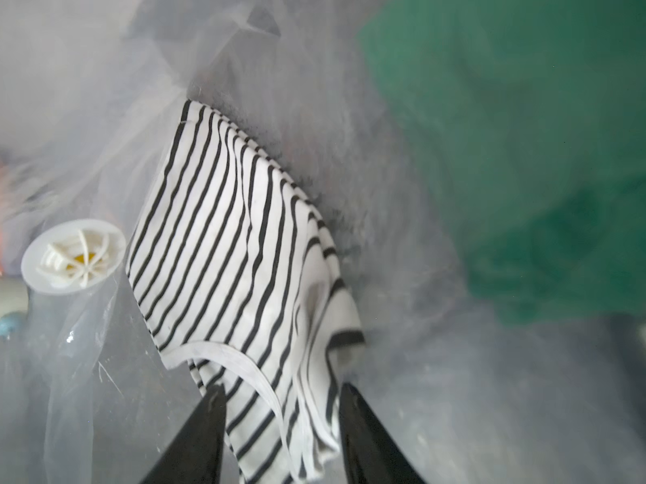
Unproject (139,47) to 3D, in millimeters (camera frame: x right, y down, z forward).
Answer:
(-223, -220, 303)

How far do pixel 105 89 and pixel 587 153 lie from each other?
489mm

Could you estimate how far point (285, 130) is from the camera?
0.207m

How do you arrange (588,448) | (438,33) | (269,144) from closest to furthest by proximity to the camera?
(588,448)
(438,33)
(269,144)

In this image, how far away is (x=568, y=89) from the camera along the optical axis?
0.463ft

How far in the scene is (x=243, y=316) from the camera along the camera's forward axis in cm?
21.7

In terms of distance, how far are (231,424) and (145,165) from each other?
26.8 cm

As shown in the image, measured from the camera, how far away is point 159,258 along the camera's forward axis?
0.262m

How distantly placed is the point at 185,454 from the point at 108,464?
410mm

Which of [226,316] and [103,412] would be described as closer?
[226,316]

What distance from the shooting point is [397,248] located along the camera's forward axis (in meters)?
0.171

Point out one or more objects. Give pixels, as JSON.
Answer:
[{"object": "round white valve", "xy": [73, 256]}]

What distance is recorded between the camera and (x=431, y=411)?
0.530 ft

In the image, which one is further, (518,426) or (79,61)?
(79,61)

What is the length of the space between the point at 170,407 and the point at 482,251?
303 mm

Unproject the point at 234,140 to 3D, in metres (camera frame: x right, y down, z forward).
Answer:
(-0.075, -0.079, 0.218)

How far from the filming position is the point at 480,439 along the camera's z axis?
0.152 metres

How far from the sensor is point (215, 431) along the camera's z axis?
7.4cm
